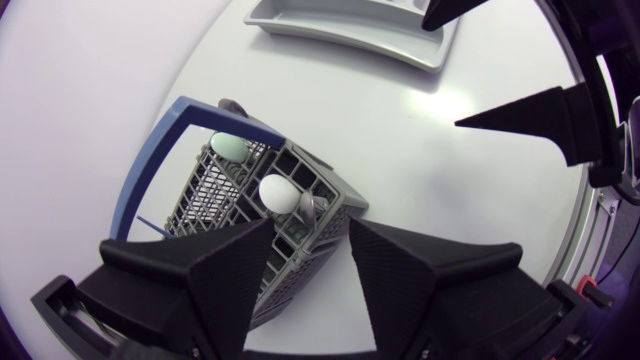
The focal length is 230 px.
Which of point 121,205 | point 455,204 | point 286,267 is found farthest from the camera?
point 455,204

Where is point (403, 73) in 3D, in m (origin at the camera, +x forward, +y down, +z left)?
(0.269, -0.120, -0.125)

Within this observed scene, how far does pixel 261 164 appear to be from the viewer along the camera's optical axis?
0.586ft

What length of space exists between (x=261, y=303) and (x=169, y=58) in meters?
0.648

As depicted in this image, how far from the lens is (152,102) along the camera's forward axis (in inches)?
20.61

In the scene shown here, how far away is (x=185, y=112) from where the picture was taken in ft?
0.337

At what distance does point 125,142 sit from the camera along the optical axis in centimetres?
49.8

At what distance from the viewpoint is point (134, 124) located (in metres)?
0.502

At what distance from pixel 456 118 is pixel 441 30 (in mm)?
125

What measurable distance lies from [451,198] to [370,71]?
197 millimetres

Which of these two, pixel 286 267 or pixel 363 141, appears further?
pixel 363 141

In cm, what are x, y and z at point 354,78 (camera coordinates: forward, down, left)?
(29.9, -11.9, -6.2)

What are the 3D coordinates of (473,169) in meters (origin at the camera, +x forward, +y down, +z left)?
(0.209, 0.007, -0.185)

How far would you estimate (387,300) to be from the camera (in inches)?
2.44

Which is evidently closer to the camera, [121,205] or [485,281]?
[485,281]

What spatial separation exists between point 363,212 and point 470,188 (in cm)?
12.8

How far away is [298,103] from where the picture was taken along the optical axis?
12.95 inches

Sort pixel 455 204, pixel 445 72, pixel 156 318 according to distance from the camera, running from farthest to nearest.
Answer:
pixel 445 72 → pixel 455 204 → pixel 156 318

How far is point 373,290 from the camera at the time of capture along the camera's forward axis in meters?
0.075

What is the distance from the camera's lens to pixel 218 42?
48.4cm

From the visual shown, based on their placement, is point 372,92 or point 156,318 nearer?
point 156,318

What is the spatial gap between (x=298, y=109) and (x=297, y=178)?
0.599 ft

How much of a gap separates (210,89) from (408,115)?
1.306ft
